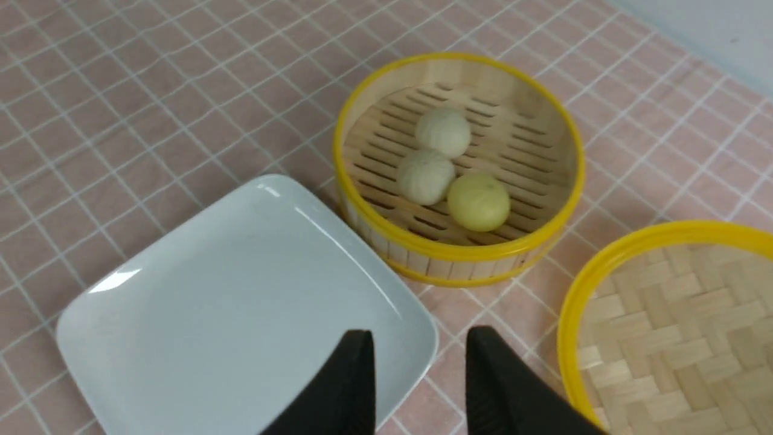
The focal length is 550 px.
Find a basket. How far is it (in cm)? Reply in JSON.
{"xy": [524, 150], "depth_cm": 53.8}
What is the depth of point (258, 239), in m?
0.504
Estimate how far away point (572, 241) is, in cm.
51.7
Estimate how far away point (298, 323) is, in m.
0.464
